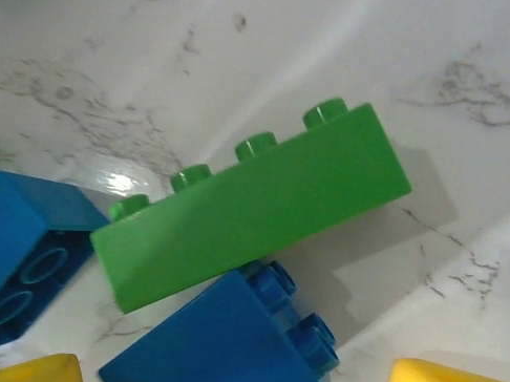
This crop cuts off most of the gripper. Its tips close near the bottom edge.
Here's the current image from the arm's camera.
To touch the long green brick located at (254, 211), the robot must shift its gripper 0 cm right, 4 cm up and 1 cm forward.
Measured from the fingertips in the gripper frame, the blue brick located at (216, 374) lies 0 cm left, 1 cm up and 1 cm back.
